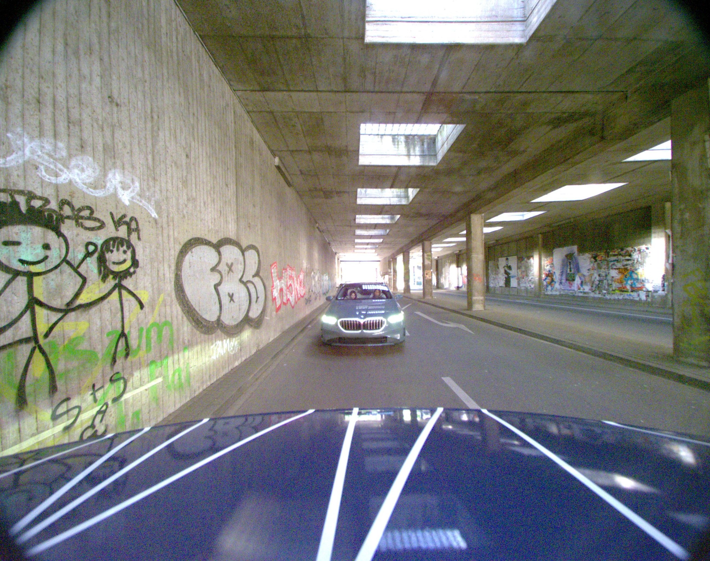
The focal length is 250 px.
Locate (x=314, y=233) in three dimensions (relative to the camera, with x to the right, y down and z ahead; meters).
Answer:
(-2.32, -2.76, 13.87)

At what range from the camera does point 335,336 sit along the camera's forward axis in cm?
502

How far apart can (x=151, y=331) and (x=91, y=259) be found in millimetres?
914

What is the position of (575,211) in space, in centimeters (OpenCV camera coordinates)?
(1125, -369, 1277)

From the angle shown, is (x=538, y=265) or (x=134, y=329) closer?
(x=134, y=329)

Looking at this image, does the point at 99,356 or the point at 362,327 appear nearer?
the point at 99,356

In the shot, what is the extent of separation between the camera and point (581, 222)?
14.3 m

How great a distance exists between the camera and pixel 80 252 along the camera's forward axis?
1961mm

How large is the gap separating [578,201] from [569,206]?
25.6 inches

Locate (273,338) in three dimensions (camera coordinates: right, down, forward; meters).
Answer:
(-2.16, 1.43, 6.48)

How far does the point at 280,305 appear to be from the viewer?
283 inches

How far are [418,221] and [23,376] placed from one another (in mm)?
14023

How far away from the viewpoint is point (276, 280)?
6893mm

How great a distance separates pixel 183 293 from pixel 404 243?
66.8ft

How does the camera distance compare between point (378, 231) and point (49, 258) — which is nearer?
point (49, 258)

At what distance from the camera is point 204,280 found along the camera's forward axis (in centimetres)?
355

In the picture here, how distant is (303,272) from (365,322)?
626 cm

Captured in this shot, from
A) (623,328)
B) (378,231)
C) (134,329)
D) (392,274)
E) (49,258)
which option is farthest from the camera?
(392,274)

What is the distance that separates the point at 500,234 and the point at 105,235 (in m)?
21.7

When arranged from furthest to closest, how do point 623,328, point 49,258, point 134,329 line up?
point 623,328, point 134,329, point 49,258

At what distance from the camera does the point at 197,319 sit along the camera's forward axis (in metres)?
3.39

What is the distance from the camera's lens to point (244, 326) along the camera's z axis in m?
4.77

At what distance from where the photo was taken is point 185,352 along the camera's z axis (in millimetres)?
3112
